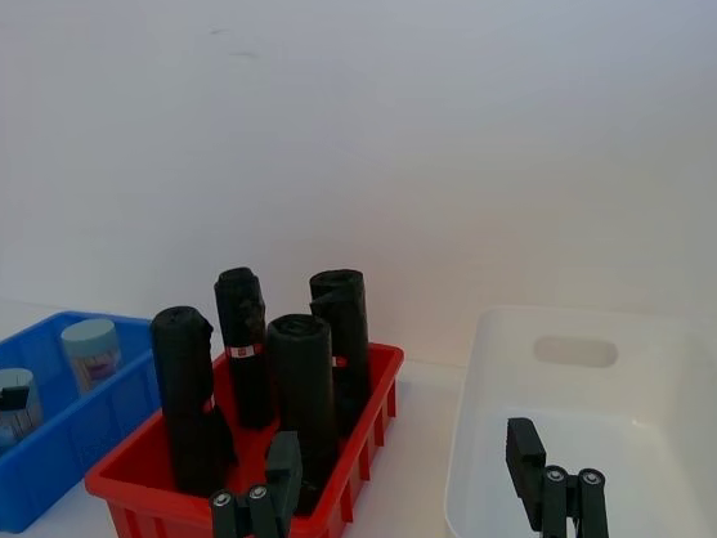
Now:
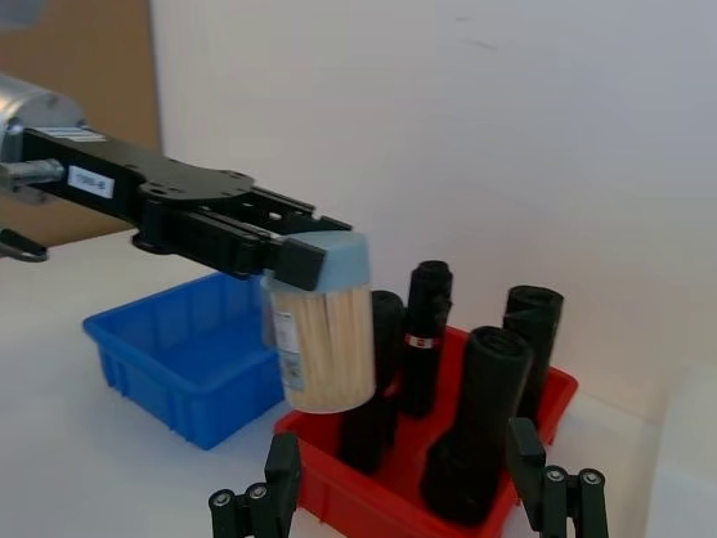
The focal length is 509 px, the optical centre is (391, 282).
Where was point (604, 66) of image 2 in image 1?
[355, 58]
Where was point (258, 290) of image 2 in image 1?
[67, 347]
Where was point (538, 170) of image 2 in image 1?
[324, 164]
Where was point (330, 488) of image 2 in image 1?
[162, 521]
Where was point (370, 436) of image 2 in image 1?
[203, 458]
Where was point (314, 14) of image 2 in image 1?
[63, 45]
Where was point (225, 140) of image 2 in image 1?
out of view
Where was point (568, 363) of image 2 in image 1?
[399, 338]
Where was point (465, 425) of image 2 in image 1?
[287, 415]
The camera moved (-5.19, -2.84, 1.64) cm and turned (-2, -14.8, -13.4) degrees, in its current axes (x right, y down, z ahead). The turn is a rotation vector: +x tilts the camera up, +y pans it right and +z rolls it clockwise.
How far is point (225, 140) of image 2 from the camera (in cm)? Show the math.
Match in image 1: out of view, so can't triangulate
Depth ≈ 80.1 cm
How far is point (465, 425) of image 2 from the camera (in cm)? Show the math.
Match in image 1: (287, 415)
Lens distortion: small
Without the rotation = (287, 415) rotated by (2, 14.8, 13.4) degrees = (394, 381)
Parallax in x = 394 - 465 = -71 px
Pixels from centre = 394 - 391 = 3 px
Depth = (focal length * move right - pixels from centre * move ahead) / parallax = (509 * (-5.19) - 3 * 1.64) / (-71) = (-2641.71 - 4.92) / (-71) = -2646.63 / (-71) = 37.3 cm
